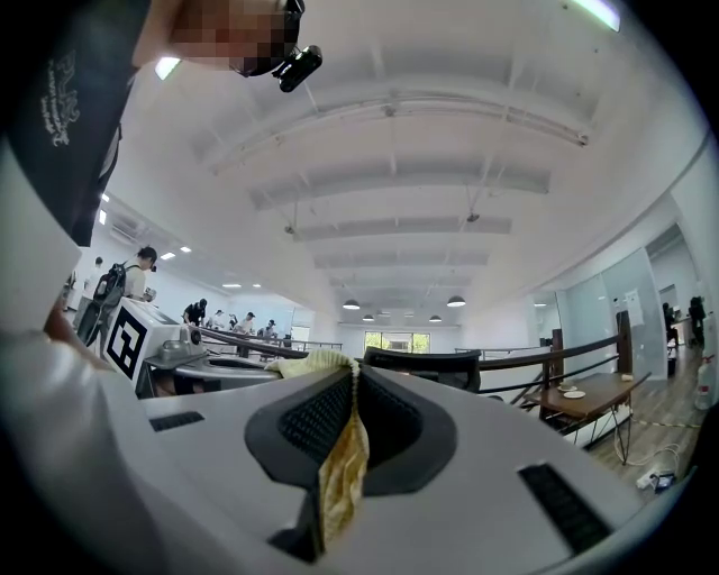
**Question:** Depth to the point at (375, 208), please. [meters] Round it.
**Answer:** ~3.43 meters

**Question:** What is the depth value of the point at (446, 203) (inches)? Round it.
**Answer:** ~119 inches

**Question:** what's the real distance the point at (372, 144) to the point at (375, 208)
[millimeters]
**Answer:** ~1434 millimeters

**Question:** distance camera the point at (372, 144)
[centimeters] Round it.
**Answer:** ~207 centimeters

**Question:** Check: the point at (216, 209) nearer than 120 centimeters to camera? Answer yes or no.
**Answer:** No

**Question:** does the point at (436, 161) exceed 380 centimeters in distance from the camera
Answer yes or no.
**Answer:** No

